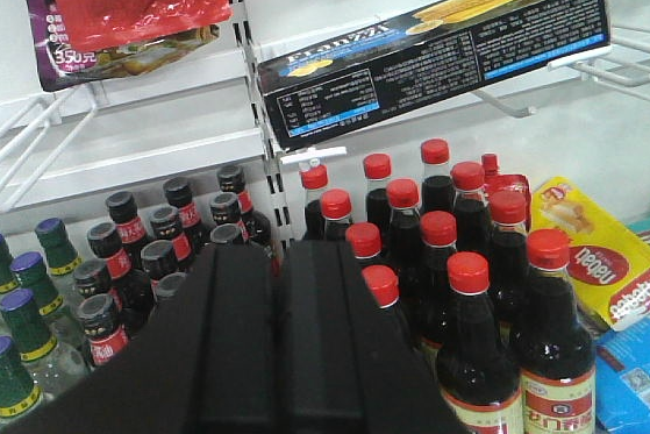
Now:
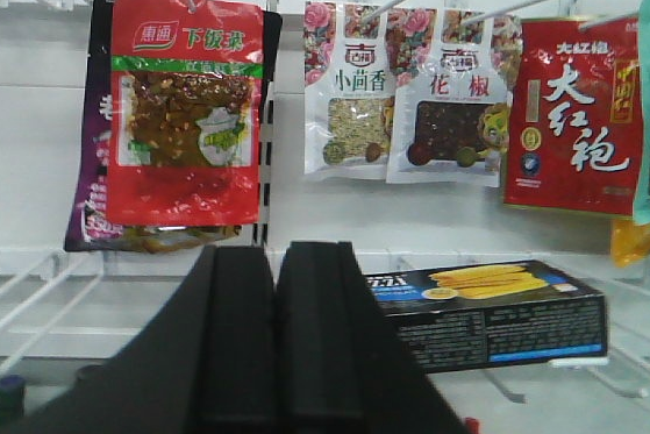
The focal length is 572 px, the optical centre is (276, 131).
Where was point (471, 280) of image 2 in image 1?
[457, 7]
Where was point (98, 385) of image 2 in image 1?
on the gripper
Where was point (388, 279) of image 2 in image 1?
[370, 31]
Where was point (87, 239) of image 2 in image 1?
[62, 74]
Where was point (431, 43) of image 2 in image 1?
out of view
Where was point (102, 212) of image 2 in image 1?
[67, 43]
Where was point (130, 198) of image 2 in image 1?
[89, 21]
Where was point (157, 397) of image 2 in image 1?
on the gripper
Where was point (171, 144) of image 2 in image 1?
out of view
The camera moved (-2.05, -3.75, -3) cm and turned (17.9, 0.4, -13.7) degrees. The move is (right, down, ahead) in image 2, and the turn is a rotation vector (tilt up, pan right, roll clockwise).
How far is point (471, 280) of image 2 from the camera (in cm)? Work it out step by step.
Same point in image 1: (457, 7)
Lens distortion: small
Corrected for the turn = (457, 7) rotated by (-17.9, -0.4, 13.7) degrees = (454, 232)
Disparity in y = 232 - 280 = -48 px
Pixels from centre = 232 - 131 = 101 px
Depth = (focal length * move down - pixels from centre * move ahead) / disparity = (572 * (-3.75) - 101 * (-3)) / (-48) = (-2145 - (-303)) / (-48) = -1842 / (-48) = 38.4 cm
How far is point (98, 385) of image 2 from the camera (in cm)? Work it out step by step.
Same point in image 1: it moves with the camera, so can't triangulate
Depth ~ 7.2 cm
